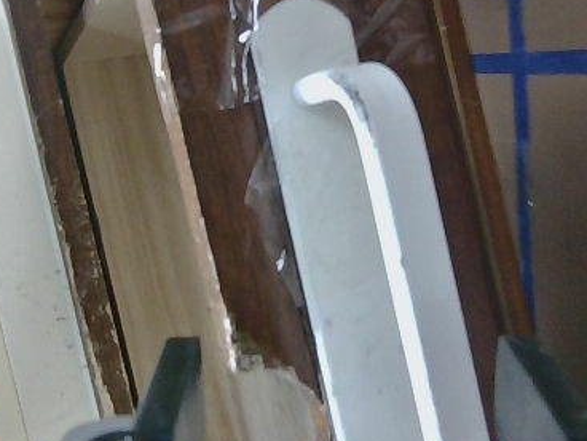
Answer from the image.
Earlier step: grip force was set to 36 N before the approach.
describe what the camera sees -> A close-up of a white door-style pull handle on a dark brown wooden panel with bits of clear plastic film, next to a roughly cut edge and pale wood, with blurry gripper fingers at the bottom.
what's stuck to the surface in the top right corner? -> blue tape strips
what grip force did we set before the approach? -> The grip force was set to 36 N.
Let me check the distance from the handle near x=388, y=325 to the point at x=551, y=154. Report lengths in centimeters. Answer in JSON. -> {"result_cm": 20.4}
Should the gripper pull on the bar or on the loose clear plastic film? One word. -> bar
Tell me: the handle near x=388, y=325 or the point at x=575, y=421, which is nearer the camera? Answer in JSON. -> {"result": "point at x=575, y=421"}
